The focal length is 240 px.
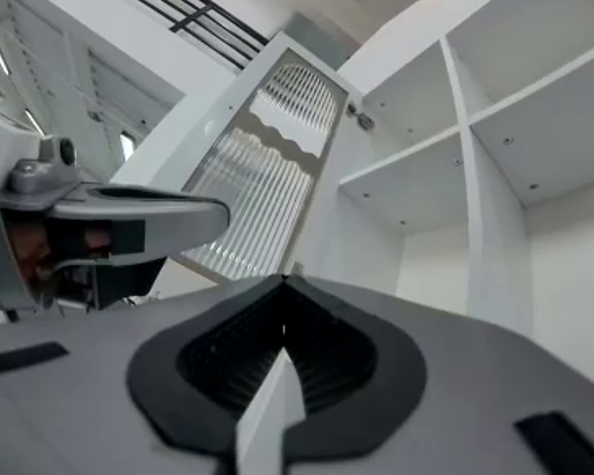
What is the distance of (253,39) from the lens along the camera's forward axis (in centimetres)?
202.7

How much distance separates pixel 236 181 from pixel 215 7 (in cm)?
279.4

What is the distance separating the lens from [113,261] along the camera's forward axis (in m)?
0.113

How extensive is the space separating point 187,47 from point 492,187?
2.151 metres

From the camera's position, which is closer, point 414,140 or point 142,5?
point 414,140

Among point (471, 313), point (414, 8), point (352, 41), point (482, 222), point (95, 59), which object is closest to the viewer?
point (471, 313)

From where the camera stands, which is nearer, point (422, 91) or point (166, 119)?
point (422, 91)

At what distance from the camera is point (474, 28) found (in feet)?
1.060

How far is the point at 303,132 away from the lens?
0.480 metres

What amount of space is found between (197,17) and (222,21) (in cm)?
30.2

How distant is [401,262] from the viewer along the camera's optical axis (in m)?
0.585

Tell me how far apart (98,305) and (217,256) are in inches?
9.14

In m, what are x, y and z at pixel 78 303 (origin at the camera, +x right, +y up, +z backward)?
(-0.129, -0.050, -0.125)

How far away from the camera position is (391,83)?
20.88 inches

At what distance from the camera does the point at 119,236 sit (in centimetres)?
11.0

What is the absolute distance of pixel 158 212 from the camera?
0.392ft

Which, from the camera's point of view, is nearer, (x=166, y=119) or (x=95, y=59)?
(x=166, y=119)

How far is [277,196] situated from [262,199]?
3.0cm

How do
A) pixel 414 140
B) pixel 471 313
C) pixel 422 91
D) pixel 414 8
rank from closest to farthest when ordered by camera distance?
1. pixel 471 313
2. pixel 422 91
3. pixel 414 140
4. pixel 414 8

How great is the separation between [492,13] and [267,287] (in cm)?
63.4

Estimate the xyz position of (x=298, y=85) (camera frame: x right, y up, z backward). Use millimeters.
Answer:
(6, 348, -490)

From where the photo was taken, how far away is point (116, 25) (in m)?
1.114

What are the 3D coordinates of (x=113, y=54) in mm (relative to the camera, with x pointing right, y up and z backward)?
(-1458, 1297, -1237)
